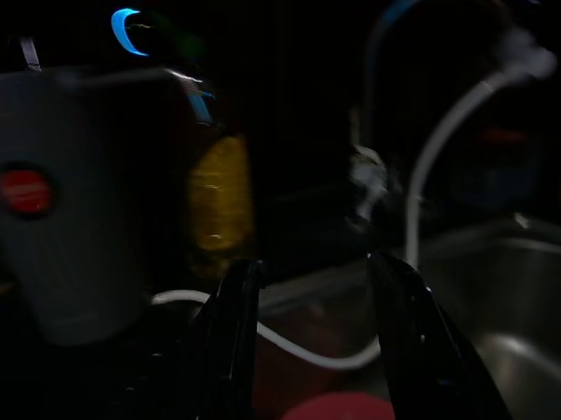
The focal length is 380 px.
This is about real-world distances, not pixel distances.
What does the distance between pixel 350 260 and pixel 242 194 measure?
0.527ft

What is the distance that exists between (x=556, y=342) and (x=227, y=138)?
20.64 inches

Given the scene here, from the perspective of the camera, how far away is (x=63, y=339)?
336 mm

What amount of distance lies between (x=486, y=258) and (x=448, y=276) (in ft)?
0.205

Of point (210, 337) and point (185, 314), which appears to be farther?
point (185, 314)

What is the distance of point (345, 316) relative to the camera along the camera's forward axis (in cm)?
47.2

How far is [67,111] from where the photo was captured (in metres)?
0.278

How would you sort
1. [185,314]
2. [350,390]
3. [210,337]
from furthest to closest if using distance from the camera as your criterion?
[350,390] → [185,314] → [210,337]

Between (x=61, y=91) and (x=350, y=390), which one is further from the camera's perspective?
(x=350, y=390)

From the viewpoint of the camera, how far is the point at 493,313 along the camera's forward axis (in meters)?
0.557

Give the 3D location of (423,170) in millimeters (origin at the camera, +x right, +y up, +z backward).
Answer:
(172, 47, -452)

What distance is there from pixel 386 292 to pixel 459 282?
1.673ft

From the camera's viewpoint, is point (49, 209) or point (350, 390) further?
point (350, 390)

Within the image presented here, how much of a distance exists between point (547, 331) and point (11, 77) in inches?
26.42

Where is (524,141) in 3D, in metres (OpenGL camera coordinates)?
(0.357, 0.100, -0.551)

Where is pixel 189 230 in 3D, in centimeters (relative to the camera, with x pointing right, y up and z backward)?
(-10.2, -2.4, -42.5)

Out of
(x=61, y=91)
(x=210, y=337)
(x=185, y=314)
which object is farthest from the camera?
(x=185, y=314)

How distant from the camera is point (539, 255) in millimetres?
519

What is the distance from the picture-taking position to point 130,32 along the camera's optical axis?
343mm

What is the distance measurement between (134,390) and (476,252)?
0.467 meters

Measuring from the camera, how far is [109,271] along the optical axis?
0.330 meters

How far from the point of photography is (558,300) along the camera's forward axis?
0.510 m

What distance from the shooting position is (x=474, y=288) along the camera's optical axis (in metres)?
0.548
